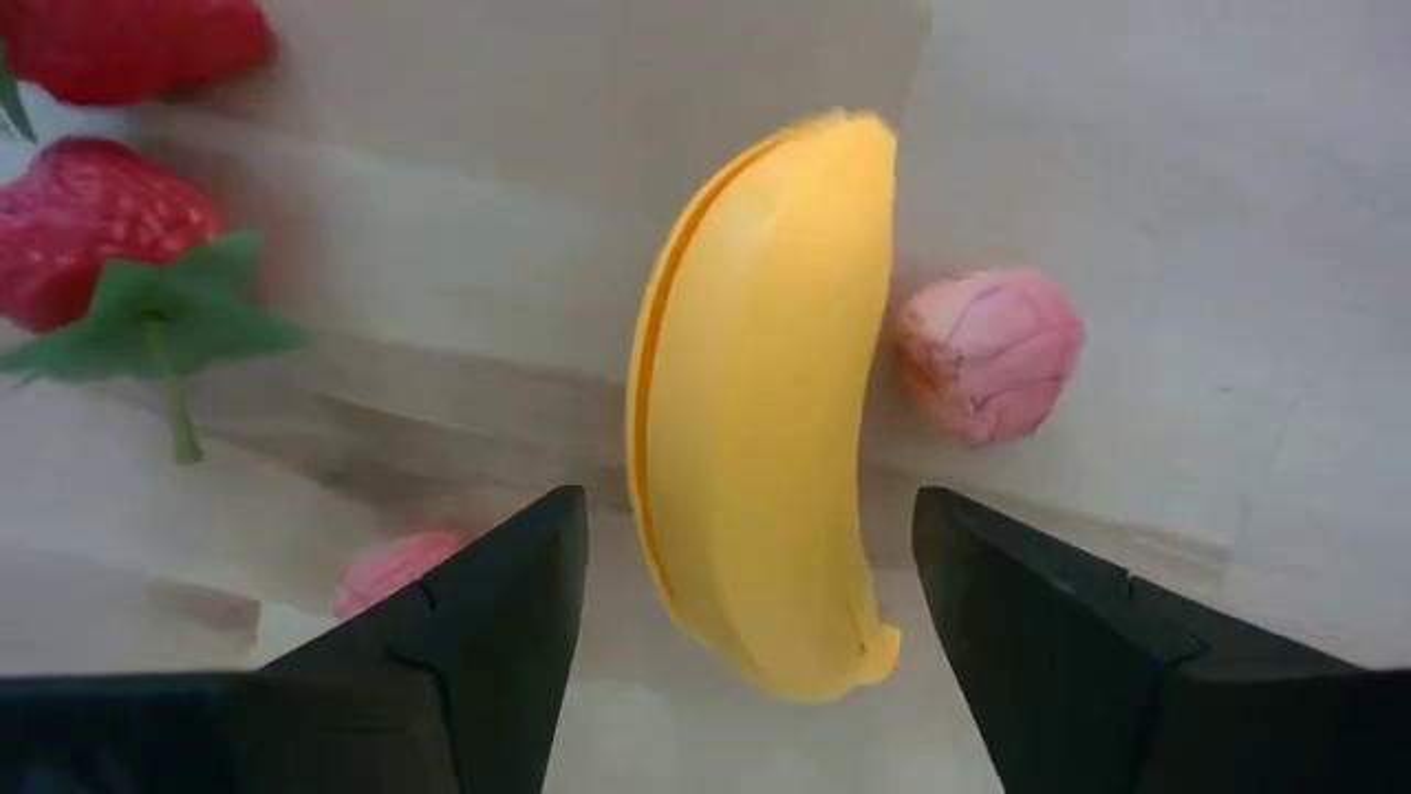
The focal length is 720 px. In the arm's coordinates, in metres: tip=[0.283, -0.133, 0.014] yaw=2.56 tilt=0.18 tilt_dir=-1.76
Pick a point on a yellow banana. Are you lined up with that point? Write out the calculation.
Yellow banana: pixel (759, 497)
Going straight down, the gripper lands at: (771, 520)
Offset right in the picture ≈ -0.002 m
Offset up in the picture ≈ 0.006 m
Picture right, in the arm's axes = (cos(yaw), sin(yaw)) = (cos(2.56), sin(2.56)) = (-0.836, 0.549)
Picture up, in the arm's axes = (-sin(yaw), cos(yaw)) = (-0.549, -0.836)
Move = offset right × picture right + offset up × picture up = -0.002 × (-0.836, 0.549) + 0.006 × (-0.549, -0.836) = (-0.002, -0.006) m
New position = tip + move = (0.283, -0.133) + (-0.002, -0.006) = (0.281, -0.139) m
Length of the move = √((-0.002)² + (-0.006)²) = 0.006 m
Lined up (within 0.02 m)? 0.006 < 0.02, so yes
